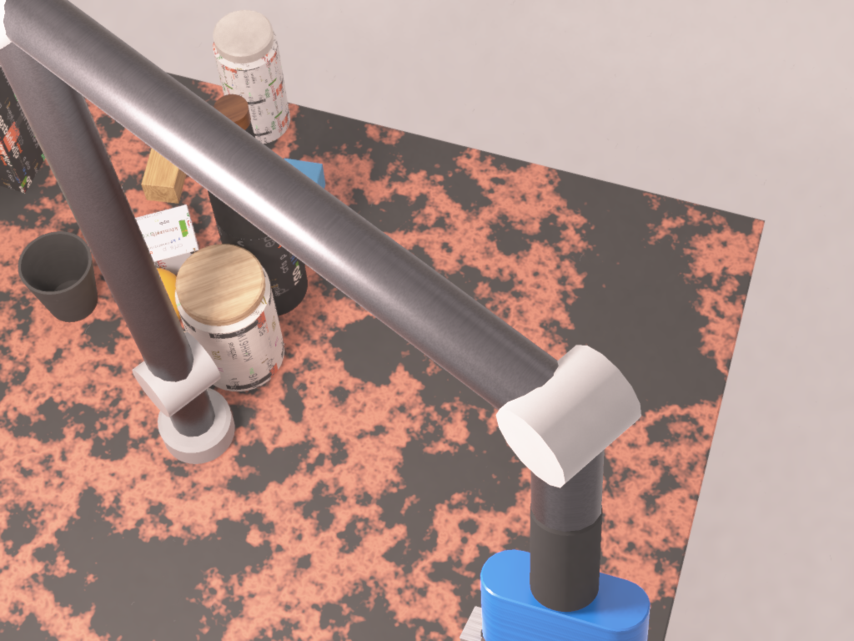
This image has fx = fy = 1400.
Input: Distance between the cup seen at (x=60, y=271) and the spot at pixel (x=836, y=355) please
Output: 4 ft.
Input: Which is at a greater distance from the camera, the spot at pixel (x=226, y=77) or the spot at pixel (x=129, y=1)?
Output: The spot at pixel (x=129, y=1).
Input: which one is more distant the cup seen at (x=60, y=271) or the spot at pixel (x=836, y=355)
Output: The spot at pixel (x=836, y=355).
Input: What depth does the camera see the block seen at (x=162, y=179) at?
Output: 5 ft.
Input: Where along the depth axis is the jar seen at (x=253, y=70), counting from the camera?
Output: 5 ft.
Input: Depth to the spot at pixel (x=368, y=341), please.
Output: 5 ft.
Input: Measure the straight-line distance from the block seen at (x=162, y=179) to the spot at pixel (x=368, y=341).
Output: 1 ft.
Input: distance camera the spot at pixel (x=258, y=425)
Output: 5 ft.
